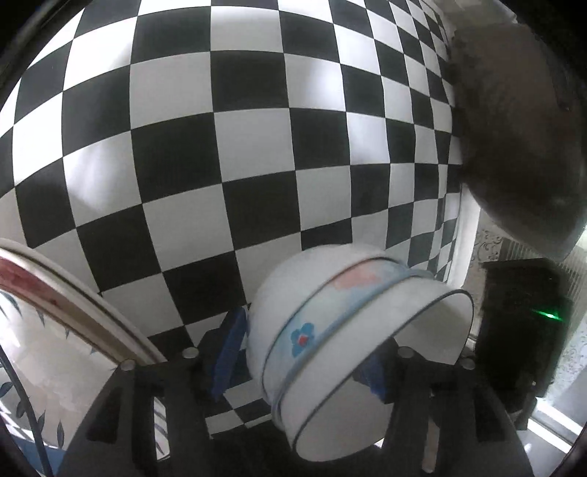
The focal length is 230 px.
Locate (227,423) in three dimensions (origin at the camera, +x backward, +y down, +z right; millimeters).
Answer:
(-162, 169, -64)

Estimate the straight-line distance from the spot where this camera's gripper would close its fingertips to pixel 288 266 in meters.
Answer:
0.03

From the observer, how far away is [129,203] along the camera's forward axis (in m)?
0.08

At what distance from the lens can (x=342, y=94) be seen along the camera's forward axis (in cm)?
10.6

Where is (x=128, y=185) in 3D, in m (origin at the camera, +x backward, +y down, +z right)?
(-0.076, -0.029, -0.073)

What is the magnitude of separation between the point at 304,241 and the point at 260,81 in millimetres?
92

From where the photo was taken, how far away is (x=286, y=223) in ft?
0.40

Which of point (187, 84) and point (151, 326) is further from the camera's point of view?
point (151, 326)

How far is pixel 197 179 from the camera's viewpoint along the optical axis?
3.56 inches

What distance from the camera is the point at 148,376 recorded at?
62 mm

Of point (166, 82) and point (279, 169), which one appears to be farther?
point (279, 169)

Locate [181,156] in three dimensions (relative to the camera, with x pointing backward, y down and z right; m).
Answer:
(-0.083, -0.041, -0.049)

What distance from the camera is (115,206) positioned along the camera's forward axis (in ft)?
0.25

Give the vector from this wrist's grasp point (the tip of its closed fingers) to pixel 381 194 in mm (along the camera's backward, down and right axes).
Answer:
(-18, -75, 64)

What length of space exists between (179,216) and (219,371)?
0.226ft

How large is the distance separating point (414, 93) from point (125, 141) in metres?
0.20

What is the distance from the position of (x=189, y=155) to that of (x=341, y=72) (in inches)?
3.91

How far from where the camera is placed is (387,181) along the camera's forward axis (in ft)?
0.48

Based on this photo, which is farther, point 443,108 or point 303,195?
point 443,108

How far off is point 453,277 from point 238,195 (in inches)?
14.66

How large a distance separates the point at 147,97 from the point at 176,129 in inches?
0.87

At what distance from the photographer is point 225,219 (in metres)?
0.10

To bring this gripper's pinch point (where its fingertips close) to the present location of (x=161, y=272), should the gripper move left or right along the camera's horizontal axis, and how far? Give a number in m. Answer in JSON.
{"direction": "left", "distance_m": 0.065}

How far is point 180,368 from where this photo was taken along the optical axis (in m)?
0.07

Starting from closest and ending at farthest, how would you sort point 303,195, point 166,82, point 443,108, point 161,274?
1. point 166,82
2. point 161,274
3. point 303,195
4. point 443,108

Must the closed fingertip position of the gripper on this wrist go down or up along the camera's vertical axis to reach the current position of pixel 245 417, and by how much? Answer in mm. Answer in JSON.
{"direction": "down", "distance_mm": 128}

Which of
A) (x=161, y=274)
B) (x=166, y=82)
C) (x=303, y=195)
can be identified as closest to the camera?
(x=166, y=82)
